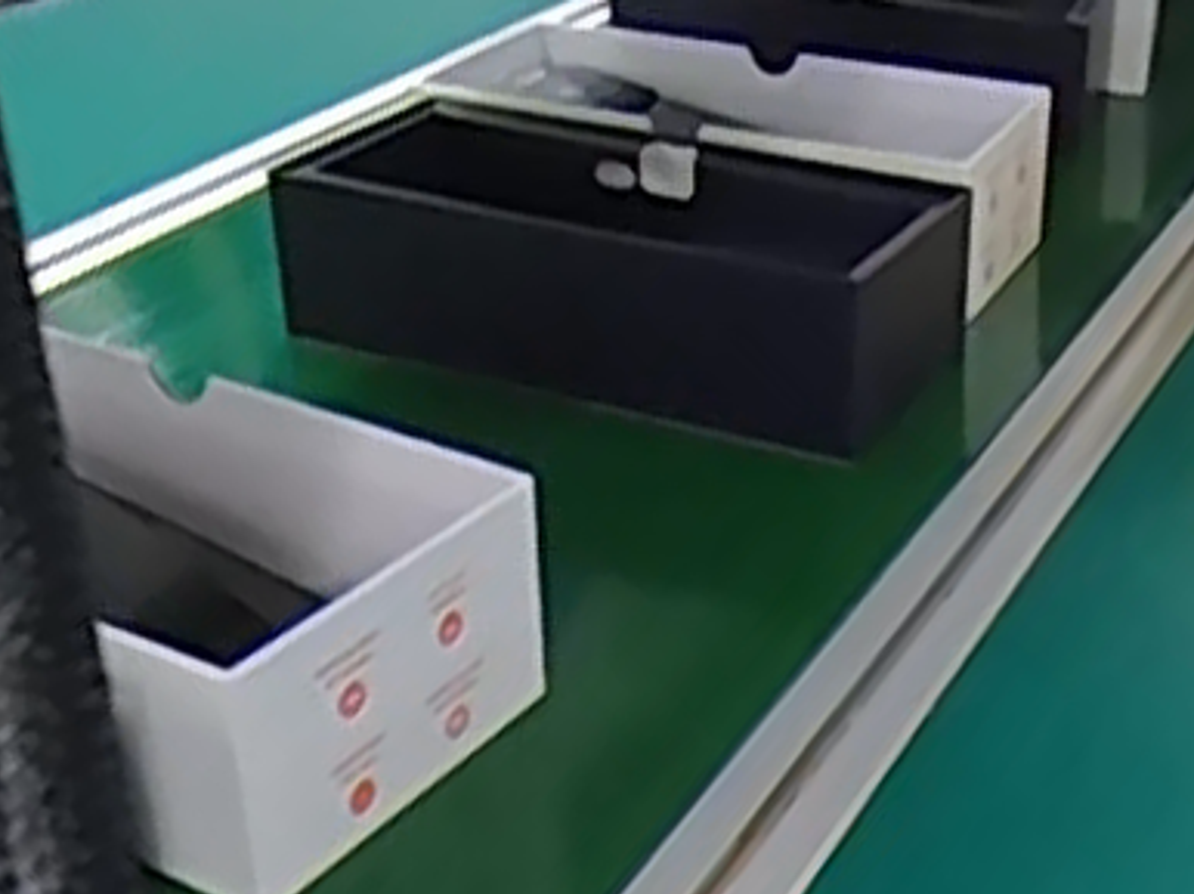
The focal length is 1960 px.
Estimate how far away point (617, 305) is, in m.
0.74
